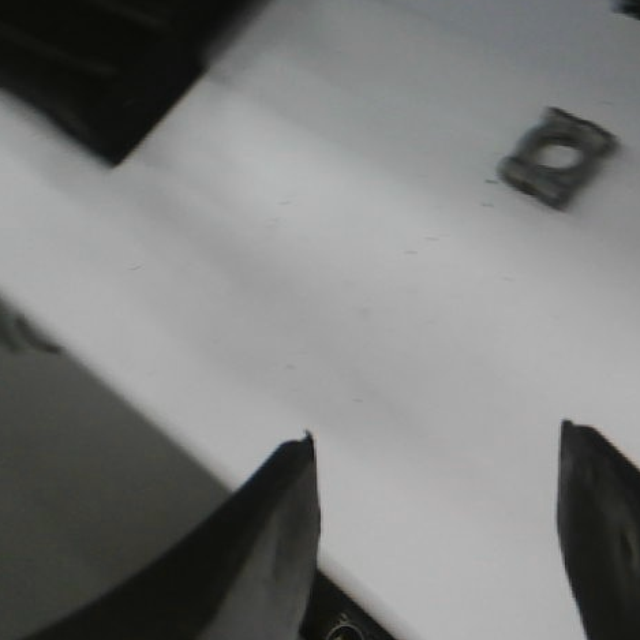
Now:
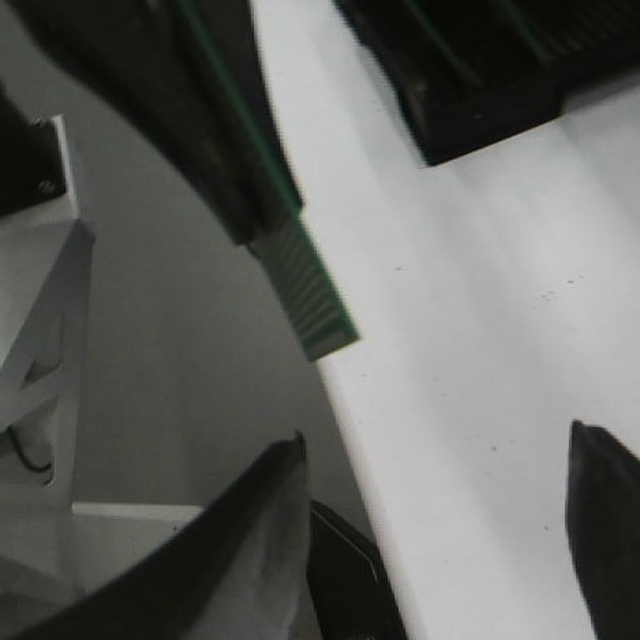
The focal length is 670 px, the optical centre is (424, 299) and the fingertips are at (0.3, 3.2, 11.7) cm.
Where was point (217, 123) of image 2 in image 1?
out of view
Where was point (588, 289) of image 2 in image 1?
[302, 202]
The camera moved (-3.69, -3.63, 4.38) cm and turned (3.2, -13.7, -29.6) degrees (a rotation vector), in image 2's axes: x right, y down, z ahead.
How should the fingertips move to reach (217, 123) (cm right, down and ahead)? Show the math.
Same point in image 1: out of view, so can't triangulate
Estimated depth ≈ 14.8 cm
Right of the camera = (x − centre x) × depth ÷ focal length = (217 − 424) × 14.8 ÷ 670 = -4.6 cm
Down from the camera = (y − centre y) × depth ÷ focal length = (123 − 299) × 14.8 ÷ 670 = -3.9 cm
Offset = (right, down, depth) − fingertips = (-4.6, -3.9, 14.8) − (0.3, 3.2, 11.7) = (-4.9, -7.1, 3.1) cm
Between the fingers? no
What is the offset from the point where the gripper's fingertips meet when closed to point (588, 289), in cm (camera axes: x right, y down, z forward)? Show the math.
Same point in image 1: (302, 202)
Lens distortion: small
Corrected for the turn = (302, 202) rotated by (-3.2, 13.7, 29.6) degrees = (510, 232)
Disparity in x = 510 − 588 = -78 px
Pixels from centre = 510 − 424 = 86 px
Depth = (focal length × move right − pixels from centre × move ahead) ÷ disparity = (670 × (-3.69) − 86 × 4.38) ÷ (-78) = (-2472.3 − 376.68) ÷ (-78) = -2848.98 ÷ (-78) = 36.5 cm
Right of the camera = (x − centre x) × depth ÷ focal length = (588 − 424) × 36.5 ÷ 670 = 8.9 cm
Down from the camera = (y − centre y) × depth ÷ focal length = (289 − 299) × 36.5 ÷ 670 = -0.5 cm
Offset = (right, down, depth) − fingertips = (8.9, -0.5, 36.5) − (0.3, 3.2, 11.7) = (8.6, -3.7, 24.8) cm
Between the fingers? no
